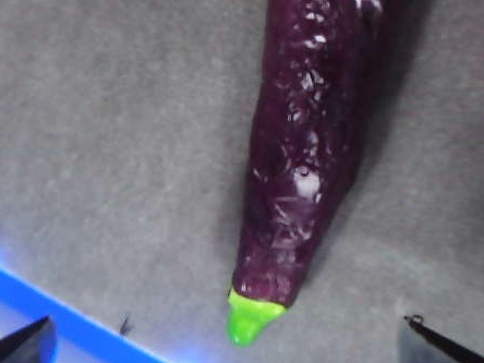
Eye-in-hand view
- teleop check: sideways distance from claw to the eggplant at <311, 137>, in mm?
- right by 23 millimetres
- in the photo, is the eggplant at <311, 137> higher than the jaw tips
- yes
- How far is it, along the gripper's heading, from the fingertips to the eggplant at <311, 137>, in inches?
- 1.1 inches
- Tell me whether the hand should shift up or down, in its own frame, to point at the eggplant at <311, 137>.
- up
